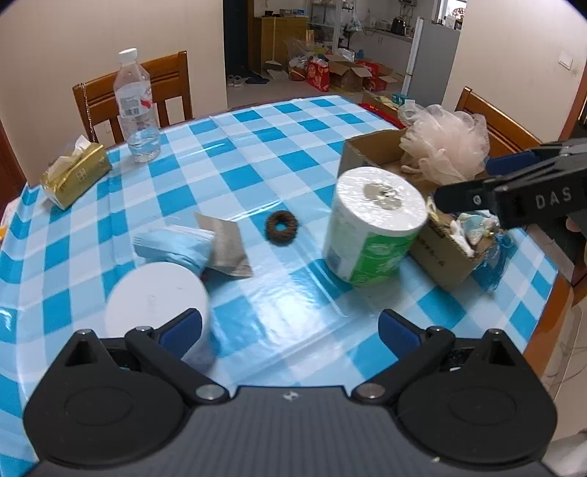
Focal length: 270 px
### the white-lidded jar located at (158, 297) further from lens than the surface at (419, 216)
no

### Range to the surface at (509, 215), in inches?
around 4.2 inches

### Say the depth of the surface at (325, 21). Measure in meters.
around 3.017 meters

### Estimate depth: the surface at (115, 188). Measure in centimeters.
around 40.7 centimeters

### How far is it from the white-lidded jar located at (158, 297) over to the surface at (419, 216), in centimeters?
around 25.6 centimeters

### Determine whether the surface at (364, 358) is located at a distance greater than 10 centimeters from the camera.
yes

